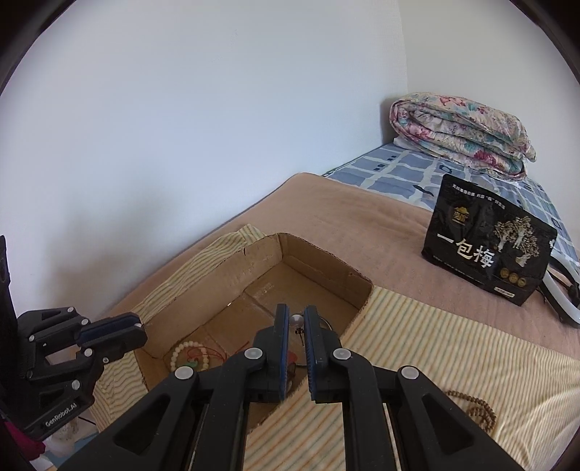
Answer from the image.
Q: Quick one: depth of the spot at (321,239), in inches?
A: Somewhere near 16.0 inches.
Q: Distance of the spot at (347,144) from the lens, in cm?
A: It's about 74.3 centimetres away.
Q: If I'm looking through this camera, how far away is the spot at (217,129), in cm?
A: It's about 38.2 centimetres away.
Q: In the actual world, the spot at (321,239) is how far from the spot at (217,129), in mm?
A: About 304 millimetres, straight-line.
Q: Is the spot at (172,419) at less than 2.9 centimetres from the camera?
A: no
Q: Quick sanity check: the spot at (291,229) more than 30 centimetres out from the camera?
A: yes
